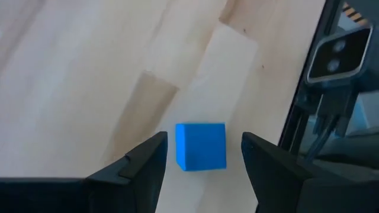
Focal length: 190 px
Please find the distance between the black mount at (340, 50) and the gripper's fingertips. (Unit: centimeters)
12.6
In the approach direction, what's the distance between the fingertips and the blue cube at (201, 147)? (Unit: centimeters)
0.8
